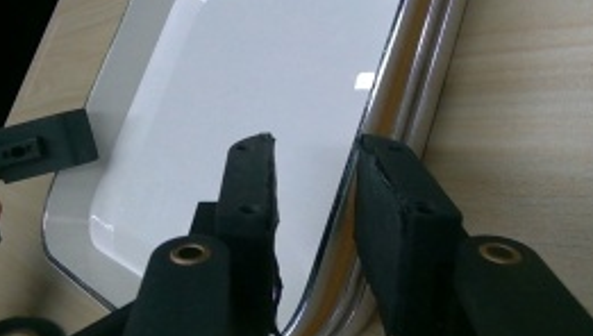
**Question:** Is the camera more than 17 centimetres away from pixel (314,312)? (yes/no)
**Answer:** no

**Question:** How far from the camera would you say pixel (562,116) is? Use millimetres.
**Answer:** Around 119 millimetres.

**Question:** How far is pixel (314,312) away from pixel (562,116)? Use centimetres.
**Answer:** roughly 7.5 centimetres

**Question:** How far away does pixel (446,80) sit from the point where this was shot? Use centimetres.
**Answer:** 14.4 centimetres, roughly.

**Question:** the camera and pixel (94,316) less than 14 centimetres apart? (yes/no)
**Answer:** no

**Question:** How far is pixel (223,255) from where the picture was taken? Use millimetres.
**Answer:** About 68 millimetres from the camera.

